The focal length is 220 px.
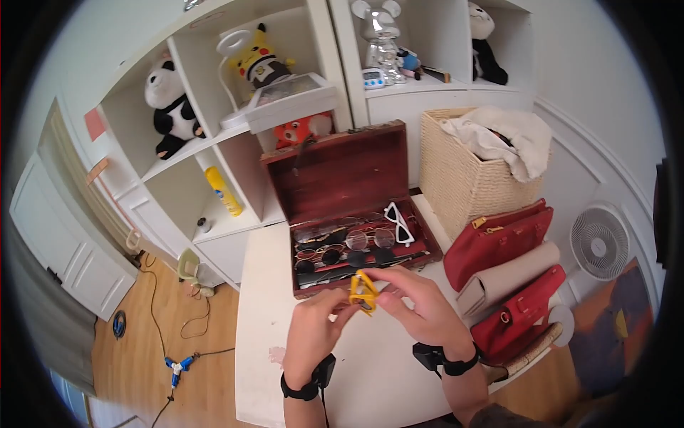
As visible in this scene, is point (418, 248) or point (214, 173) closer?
point (418, 248)

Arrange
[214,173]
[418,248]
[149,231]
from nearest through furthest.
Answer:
[418,248], [214,173], [149,231]

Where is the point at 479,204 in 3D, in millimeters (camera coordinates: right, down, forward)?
(318, -21, 423)

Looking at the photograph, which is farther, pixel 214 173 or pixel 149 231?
pixel 149 231

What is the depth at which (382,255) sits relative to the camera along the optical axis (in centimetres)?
53.0

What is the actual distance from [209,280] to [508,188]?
65.47 inches

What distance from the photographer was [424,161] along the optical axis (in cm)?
61.5

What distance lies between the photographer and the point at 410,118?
0.73 metres

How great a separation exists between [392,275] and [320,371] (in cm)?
19.7

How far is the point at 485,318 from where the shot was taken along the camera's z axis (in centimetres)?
32.6

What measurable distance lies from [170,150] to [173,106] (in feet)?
0.47

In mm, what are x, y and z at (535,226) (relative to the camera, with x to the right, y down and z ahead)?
(449, 28, 345)

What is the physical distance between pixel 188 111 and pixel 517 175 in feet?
2.73

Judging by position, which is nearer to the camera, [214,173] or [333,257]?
[333,257]

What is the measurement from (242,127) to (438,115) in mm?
540

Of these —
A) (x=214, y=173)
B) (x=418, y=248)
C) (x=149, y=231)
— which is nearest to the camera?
(x=418, y=248)

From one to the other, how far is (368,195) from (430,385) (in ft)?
1.75

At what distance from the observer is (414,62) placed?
0.56 m

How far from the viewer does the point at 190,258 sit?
1256 mm

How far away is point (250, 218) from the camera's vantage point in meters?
0.72

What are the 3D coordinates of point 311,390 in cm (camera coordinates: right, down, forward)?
(-4.0, 25.8, 24.0)

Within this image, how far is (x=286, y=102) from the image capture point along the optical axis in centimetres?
39.7

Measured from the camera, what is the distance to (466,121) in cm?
38.2
